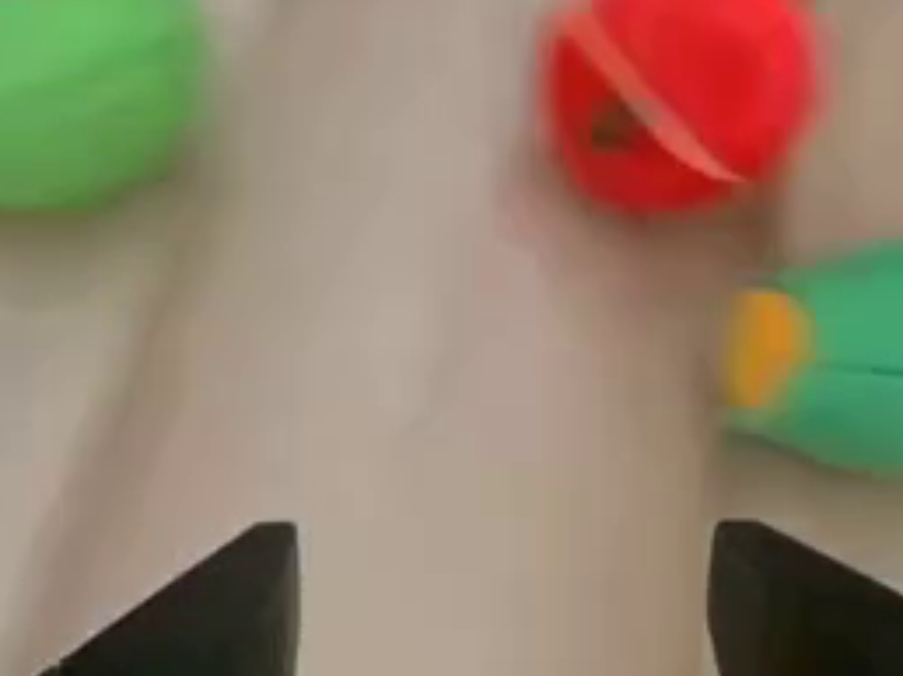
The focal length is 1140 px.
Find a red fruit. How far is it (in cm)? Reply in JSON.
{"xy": [684, 54], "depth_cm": 23.7}
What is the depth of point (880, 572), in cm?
24.9
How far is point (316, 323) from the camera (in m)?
0.253
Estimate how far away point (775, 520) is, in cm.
25.0
